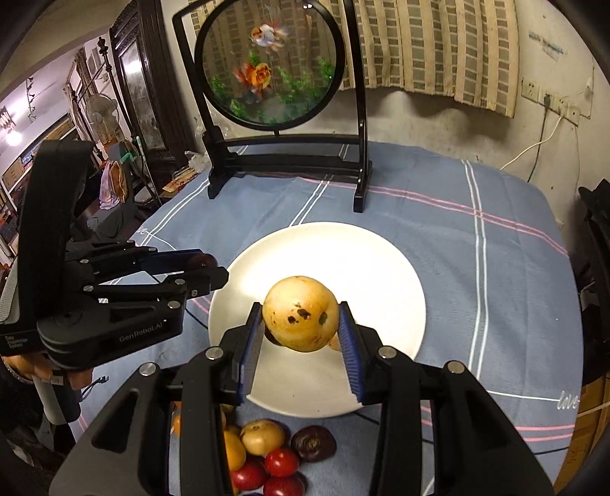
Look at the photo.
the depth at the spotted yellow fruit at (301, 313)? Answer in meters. 0.094 m
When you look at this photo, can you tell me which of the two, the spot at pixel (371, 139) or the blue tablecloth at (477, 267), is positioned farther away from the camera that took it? The spot at pixel (371, 139)
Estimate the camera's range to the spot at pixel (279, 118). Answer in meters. 0.393 m
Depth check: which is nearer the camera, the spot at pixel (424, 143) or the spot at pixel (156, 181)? The spot at pixel (424, 143)
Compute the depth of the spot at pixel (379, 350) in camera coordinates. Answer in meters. 0.073 m
